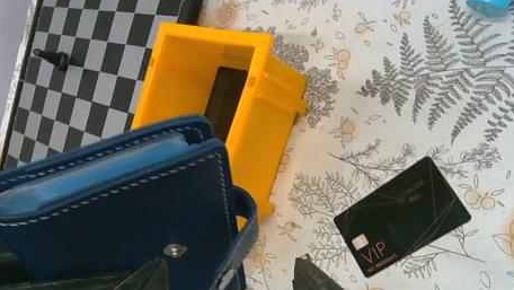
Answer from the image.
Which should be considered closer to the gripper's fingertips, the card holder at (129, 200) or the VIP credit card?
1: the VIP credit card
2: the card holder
2
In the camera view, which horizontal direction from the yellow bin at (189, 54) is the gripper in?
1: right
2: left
1
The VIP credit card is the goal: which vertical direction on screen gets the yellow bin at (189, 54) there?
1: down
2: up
1
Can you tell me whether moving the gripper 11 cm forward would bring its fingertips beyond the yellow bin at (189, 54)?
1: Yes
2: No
2
